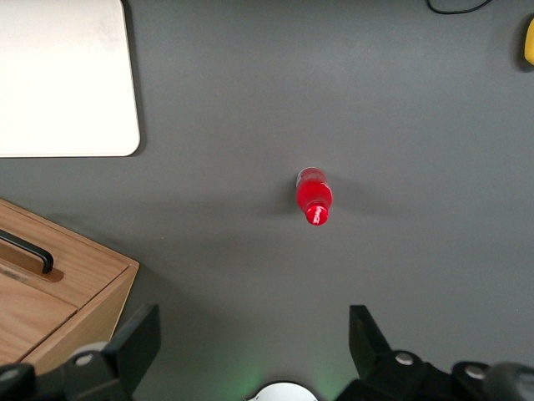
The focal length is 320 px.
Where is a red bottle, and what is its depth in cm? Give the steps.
Position in the image: (314, 200)
Edge pixels: (295, 196), (332, 196)
Apparent span = 332 - 295 = 37 px
Actual span: about 5.2 cm
Depth = focal length * actual span / apparent span = 320 * 5.2 / 37 = 45.0 cm
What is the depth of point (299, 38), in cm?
51.1
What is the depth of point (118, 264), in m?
0.61
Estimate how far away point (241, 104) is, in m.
0.55
